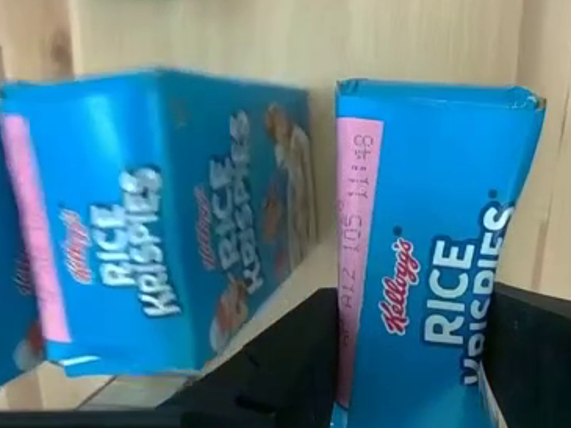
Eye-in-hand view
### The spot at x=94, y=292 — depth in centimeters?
Around 13.1cm.

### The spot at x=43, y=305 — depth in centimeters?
Around 13.7cm.

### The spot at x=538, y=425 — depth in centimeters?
Around 7.1cm.

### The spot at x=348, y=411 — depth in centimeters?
Around 9.7cm.

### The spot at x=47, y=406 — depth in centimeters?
Around 35.9cm.

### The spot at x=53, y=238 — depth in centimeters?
Around 13.0cm.

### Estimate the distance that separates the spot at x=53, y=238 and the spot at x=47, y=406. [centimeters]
Around 27.8cm, point to point.

